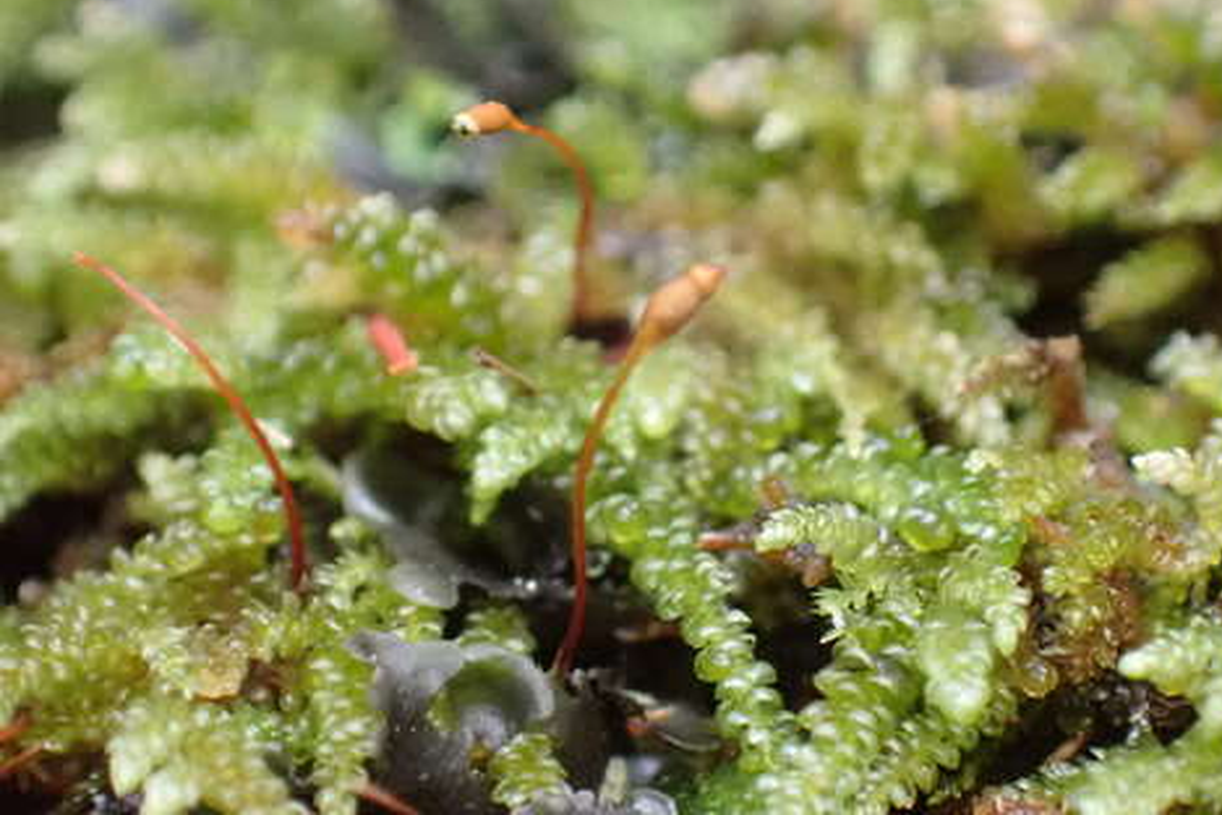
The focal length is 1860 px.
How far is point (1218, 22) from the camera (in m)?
0.064
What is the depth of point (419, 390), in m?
0.054
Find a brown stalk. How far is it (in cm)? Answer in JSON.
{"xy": [233, 406], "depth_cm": 5.3}
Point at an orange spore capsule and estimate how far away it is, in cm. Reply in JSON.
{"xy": [643, 343], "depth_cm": 5.0}
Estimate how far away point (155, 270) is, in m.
0.064
